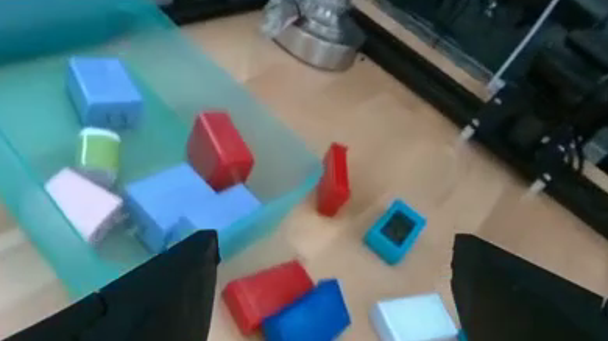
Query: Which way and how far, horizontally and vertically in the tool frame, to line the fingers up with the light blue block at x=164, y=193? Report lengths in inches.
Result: Shift 3.7 in left and 3.1 in down.
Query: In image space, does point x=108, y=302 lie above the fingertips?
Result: No.
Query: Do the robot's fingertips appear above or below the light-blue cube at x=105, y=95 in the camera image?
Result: In the camera image, the robot's fingertips are below the light-blue cube at x=105, y=95.
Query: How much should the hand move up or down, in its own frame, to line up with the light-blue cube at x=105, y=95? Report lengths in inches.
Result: Move 1.1 in down.
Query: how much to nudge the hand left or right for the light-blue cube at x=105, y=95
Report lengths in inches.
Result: Looks like 6.0 in left.
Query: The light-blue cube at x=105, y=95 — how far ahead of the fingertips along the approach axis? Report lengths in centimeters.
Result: Approximately 29.5 cm.
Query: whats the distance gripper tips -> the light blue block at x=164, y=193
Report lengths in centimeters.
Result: 25.0 cm in a straight line.
